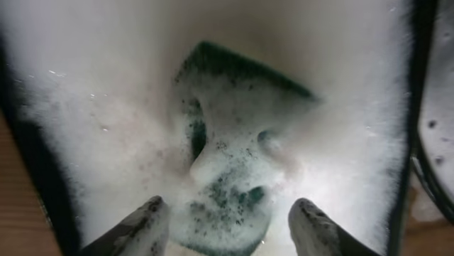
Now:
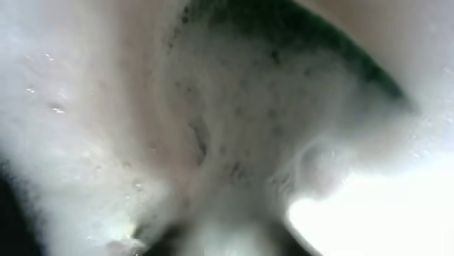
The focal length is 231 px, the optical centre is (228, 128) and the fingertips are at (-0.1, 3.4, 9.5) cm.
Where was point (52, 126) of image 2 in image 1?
[100, 141]
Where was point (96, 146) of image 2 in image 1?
[126, 155]
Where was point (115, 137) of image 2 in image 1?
[138, 149]
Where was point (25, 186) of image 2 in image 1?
[75, 186]
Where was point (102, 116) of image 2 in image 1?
[133, 135]
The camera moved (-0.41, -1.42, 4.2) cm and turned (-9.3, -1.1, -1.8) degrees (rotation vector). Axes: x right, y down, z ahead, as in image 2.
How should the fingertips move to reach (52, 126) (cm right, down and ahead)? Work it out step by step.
Match in image 1: (100, 141)
Lens distortion: small
With the camera's turn undone = (100, 141) rotated by (9.3, 1.1, 1.8) degrees = (105, 100)
Shift in x = 105 - 52 = 53 px
Pixels from centre = 105 - 228 = -123 px
Depth = (focal length * move right - pixels from centre * move ahead) / shift = (231 * (-0.41) - (-123) * 4.2) / 53 = (-94.71 - (-516.6)) / 53 = 421.89 / 53 = 8.0 cm
Right of the camera = (x - centre x) * depth / focal length = (52 - 228) * 8.0 / 231 = -6.1 cm
Down from the camera = (y - centre y) * depth / focal length = (126 - 128) * 8.0 / 231 = -0.1 cm
Offset = (right, down, depth) - fingertips = (-6.1, -0.1, 8.0) - (-0.1, 3.4, 9.5) = (-6.0, -3.5, -1.5) cm
Between the fingers? no
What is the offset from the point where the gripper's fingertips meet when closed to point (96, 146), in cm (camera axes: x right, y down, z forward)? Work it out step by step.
Match in image 1: (126, 155)
Lens distortion: small
With the camera's turn undone = (126, 155) rotated by (9.3, 1.1, 1.8) degrees = (132, 114)
Shift in x = 132 - 96 = 36 px
Pixels from centre = 132 - 228 = -96 px
Depth = (focal length * move right - pixels from centre * move ahead) / shift = (231 * (-0.41) - (-96) * 4.2) / 36 = (-94.71 - (-403.2)) / 36 = 308.49 / 36 = 8.6 cm
Right of the camera = (x - centre x) * depth / focal length = (96 - 228) * 8.6 / 231 = -4.9 cm
Down from the camera = (y - centre y) * depth / focal length = (146 - 128) * 8.6 / 231 = 0.7 cm
Offset = (right, down, depth) - fingertips = (-4.9, 0.7, 8.6) - (-0.1, 3.4, 9.5) = (-4.8, -2.7, -0.9) cm
Between the fingers? no
